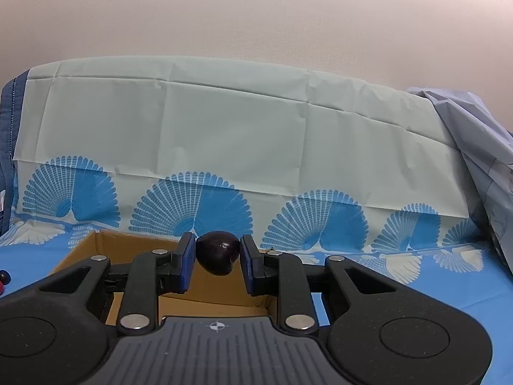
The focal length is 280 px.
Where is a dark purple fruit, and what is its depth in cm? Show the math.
Position in the image: (219, 253)
Edges: (218, 230), (218, 275)
Size in the image = 275 - 230 = 45 px
True size ~ 2.3 cm
Distance from the camera = focal length * true size / size in the image = 280 * 2.3 / 45 = 14.3 cm
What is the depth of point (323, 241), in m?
0.630
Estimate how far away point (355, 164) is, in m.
0.624
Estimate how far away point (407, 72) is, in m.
0.736
